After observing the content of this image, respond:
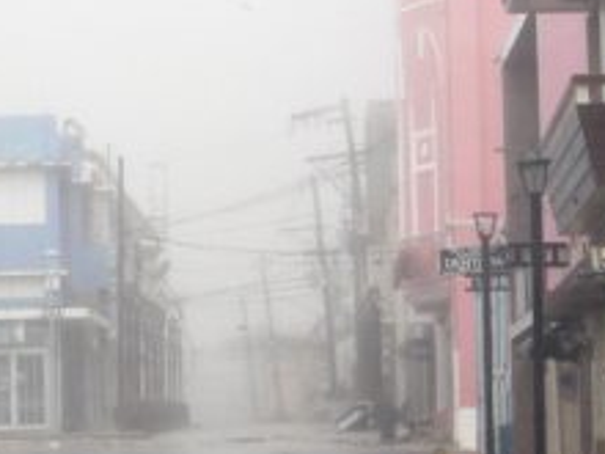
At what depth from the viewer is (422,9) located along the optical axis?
71922 millimetres

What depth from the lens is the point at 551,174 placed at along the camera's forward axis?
37370 millimetres

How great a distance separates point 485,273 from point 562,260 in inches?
137

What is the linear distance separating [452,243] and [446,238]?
4.12 ft

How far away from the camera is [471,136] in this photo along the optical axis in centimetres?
6707

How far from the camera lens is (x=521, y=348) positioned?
4401 centimetres

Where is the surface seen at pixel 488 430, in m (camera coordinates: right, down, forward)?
(2.60, 2.86, 38.49)

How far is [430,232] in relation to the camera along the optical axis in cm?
7418

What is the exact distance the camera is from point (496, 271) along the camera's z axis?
39.9 meters

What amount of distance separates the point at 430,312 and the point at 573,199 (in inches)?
1626

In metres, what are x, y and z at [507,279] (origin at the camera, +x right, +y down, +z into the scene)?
(3.81, 0.97, 51.08)

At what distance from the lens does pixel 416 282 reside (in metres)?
72.3

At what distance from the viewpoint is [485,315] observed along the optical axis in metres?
38.8

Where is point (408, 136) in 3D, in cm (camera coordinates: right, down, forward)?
(293, -252, 7581)

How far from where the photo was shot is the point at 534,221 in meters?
30.4
